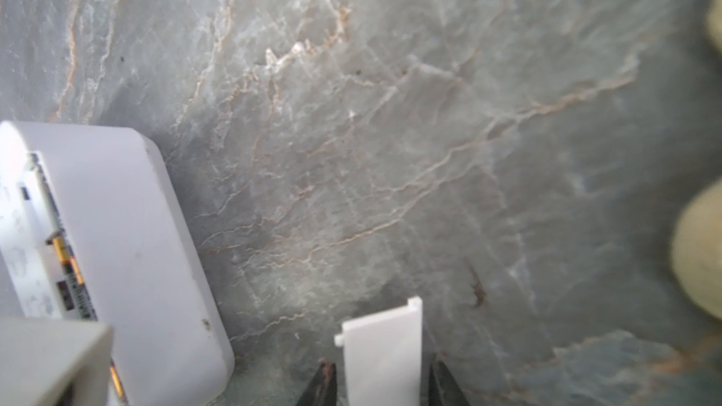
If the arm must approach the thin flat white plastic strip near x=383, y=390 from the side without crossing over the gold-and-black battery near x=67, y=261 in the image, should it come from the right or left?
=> right
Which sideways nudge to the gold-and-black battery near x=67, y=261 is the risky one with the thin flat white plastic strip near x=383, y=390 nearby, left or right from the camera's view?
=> right
